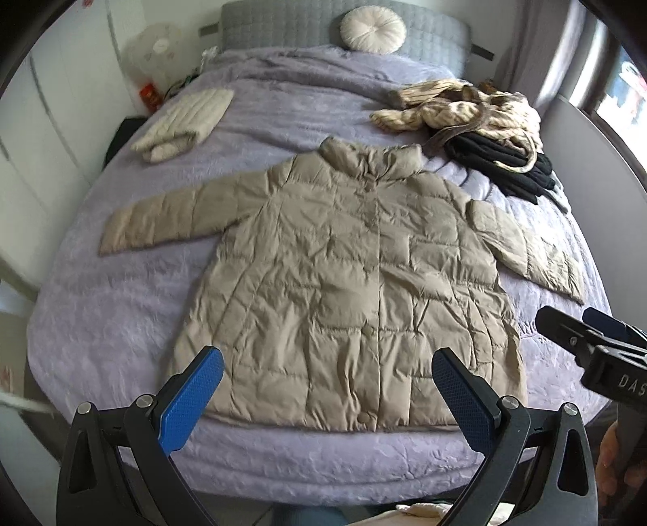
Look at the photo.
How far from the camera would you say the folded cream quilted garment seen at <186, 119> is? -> About 62.2 centimetres
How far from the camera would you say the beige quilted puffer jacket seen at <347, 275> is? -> About 39.9 centimetres
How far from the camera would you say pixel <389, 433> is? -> About 28.8 centimetres
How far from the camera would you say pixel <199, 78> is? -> About 95.0 centimetres
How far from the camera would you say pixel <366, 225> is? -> About 46.7 centimetres
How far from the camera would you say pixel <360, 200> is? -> About 49.3 centimetres
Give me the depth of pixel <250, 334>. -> About 35.1 centimetres
